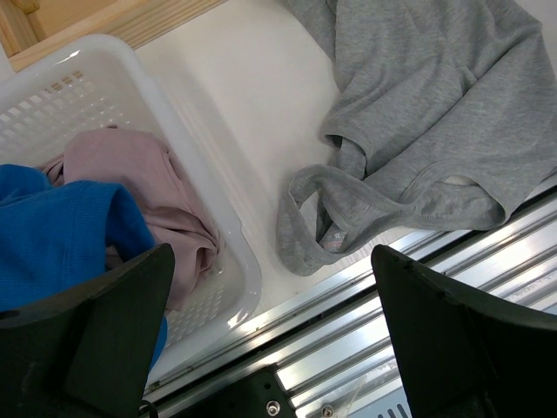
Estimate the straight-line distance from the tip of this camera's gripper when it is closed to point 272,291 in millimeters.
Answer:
211

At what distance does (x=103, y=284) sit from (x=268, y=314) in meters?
0.268

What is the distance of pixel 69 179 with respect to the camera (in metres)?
0.276

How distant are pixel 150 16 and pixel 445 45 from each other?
0.303 metres

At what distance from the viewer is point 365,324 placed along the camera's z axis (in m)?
0.344

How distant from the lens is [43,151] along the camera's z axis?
1.095 feet

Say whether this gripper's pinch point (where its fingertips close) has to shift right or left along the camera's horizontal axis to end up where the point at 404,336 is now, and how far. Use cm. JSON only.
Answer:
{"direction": "right", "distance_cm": 4.4}

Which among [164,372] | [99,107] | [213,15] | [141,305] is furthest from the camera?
[213,15]

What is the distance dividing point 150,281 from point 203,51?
33.3cm

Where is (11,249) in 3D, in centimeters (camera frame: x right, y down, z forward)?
(-15.9, 2.2, 19.9)

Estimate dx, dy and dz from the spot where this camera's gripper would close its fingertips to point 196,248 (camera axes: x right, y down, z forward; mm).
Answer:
(-66, 10, 127)

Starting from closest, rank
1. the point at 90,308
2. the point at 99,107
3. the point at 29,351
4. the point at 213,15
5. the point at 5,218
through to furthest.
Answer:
1. the point at 29,351
2. the point at 90,308
3. the point at 5,218
4. the point at 99,107
5. the point at 213,15

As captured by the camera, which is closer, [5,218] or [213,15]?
[5,218]

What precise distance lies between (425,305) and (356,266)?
255mm

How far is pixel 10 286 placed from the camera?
0.627ft

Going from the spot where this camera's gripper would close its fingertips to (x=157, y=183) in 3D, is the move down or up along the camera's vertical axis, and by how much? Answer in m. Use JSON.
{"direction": "up", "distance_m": 0.043}

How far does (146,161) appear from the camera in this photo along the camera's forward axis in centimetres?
27.8

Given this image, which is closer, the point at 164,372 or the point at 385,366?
the point at 164,372

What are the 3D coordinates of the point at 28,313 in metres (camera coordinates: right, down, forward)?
(-0.057, 0.023, 0.076)

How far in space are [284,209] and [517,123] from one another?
250 millimetres

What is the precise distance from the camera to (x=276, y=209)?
0.359 meters

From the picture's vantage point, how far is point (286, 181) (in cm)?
36.1

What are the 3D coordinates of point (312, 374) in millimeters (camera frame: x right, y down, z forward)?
(33, 164, 342)

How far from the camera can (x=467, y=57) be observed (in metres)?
0.342

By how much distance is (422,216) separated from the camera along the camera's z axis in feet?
1.142

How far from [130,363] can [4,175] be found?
11.24 inches

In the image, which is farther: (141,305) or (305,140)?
(305,140)
